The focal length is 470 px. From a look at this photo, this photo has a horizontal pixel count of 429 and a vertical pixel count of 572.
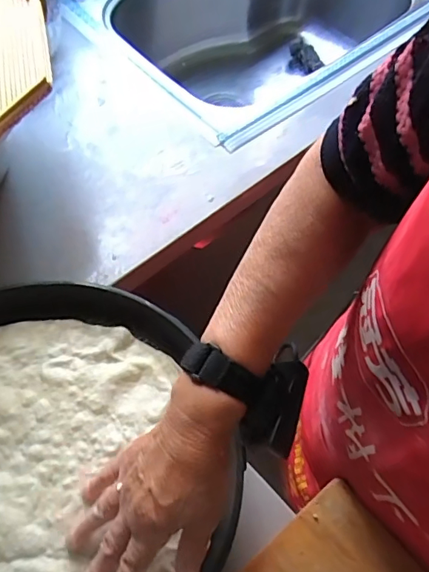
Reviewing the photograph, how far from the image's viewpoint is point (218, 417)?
312 mm

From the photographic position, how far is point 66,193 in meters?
0.611

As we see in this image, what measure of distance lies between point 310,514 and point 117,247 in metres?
0.367

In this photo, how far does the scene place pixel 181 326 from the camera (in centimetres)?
46.0

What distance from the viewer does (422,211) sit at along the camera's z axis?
243mm

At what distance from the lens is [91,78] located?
0.729m

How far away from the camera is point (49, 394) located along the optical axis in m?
0.431

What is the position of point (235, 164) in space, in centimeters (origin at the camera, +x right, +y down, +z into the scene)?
(2.9, -16.5, 67.7)

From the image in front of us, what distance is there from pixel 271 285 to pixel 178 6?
84.8 centimetres

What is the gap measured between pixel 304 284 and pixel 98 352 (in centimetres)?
22.6

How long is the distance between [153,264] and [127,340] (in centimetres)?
14.9

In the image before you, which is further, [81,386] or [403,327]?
[81,386]

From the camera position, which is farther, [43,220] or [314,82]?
[314,82]

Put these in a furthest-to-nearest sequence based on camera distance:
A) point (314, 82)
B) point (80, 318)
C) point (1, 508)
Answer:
1. point (314, 82)
2. point (80, 318)
3. point (1, 508)

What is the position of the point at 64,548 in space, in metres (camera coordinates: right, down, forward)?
(-0.122, 0.214, 0.368)

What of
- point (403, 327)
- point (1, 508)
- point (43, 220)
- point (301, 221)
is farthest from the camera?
point (43, 220)

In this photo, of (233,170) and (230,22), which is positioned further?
(230,22)

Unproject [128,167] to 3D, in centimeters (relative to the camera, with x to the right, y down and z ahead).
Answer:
(-11.7, -15.7, 65.4)

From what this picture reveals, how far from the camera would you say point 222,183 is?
657 mm

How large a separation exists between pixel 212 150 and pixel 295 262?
1.318ft

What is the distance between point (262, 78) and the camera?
3.604 feet

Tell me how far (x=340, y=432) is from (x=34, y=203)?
44.9 cm

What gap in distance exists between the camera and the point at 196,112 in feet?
2.340
